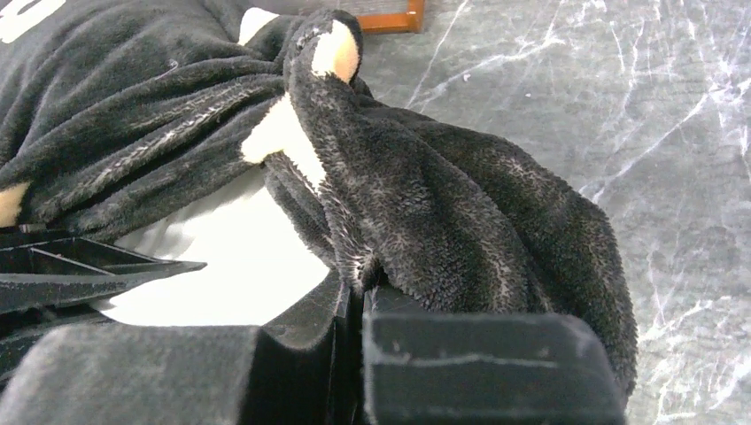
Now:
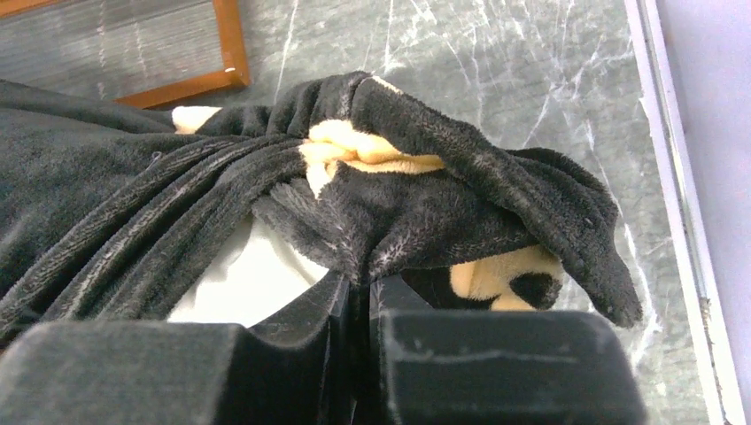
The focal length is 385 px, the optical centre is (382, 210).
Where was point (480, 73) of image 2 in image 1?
[638, 62]
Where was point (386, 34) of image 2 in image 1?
[554, 13]
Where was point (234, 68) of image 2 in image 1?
[415, 12]
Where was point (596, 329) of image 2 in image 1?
on the gripper
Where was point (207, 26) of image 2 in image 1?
out of view
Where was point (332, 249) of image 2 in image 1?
moved
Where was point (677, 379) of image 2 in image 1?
out of view
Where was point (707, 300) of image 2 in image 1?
out of view
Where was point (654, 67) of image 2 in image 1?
out of view
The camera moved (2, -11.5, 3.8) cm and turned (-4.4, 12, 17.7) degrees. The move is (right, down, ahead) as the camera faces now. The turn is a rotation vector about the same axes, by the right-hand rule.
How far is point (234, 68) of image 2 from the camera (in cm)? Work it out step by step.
In image 1: (415, 12)
Lens distortion: small
With the camera's turn undone = (415, 12) rotated by (4.4, -12, -17.7) degrees = (264, -19)
Shift in y = -19 − 68 = -87 px
Pixels from centre = -19 − 210 = -229 px
Depth = (focal length × move down − pixels from centre × move ahead) ÷ shift = (385 × (-11.5) − (-229) × 3.8) ÷ (-87) = (-4427.5 − (-870.2)) ÷ (-87) = -3557.3 ÷ (-87) = 40.9 cm
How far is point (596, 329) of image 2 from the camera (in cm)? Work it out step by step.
In image 1: it moves with the camera, so can't triangulate
Depth by eye ≈ 3.3 cm
